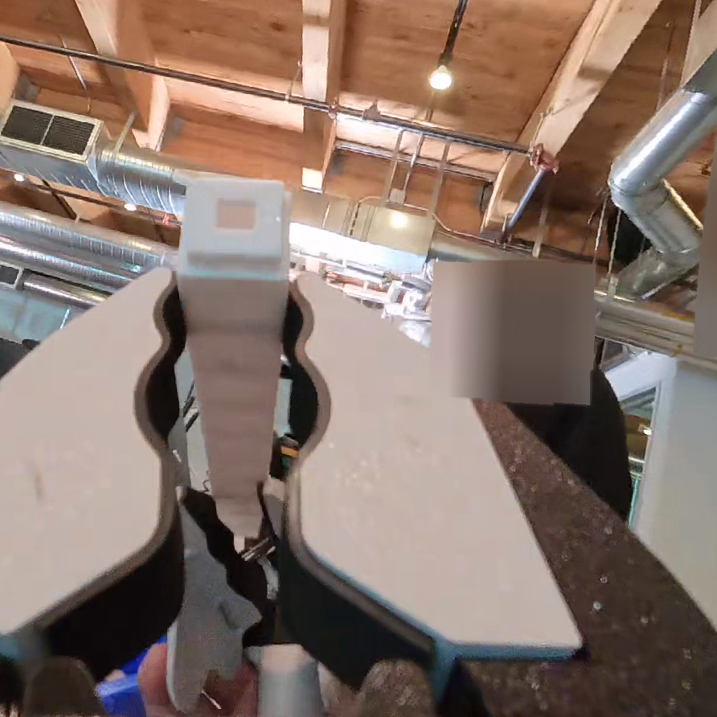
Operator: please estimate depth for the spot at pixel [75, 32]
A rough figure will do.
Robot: Approximately 3.95 m.
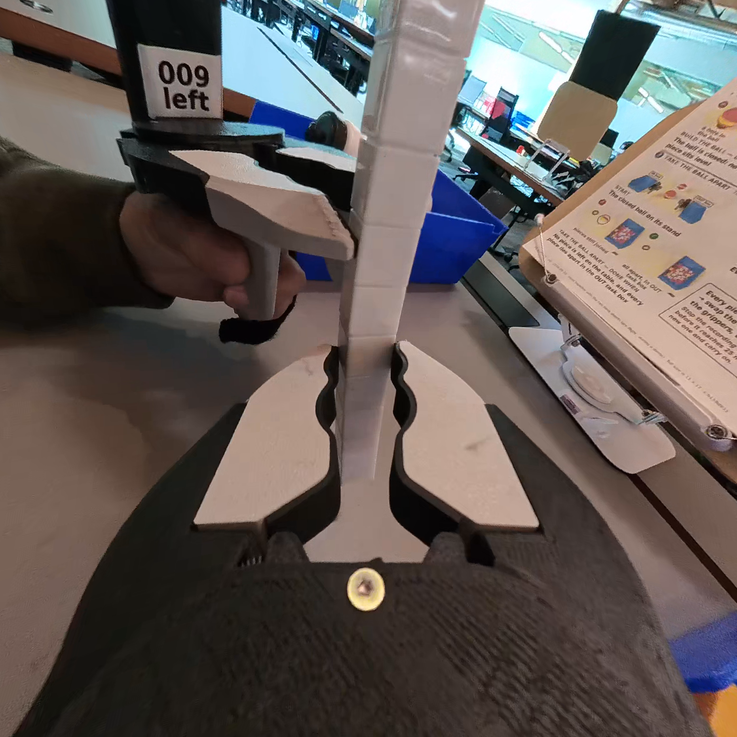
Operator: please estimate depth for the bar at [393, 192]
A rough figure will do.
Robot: Approximately 0.09 m.
